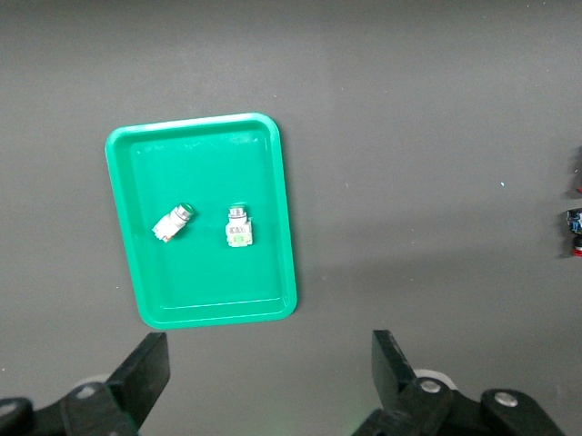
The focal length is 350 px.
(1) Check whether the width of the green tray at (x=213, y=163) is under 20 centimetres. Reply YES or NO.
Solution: NO
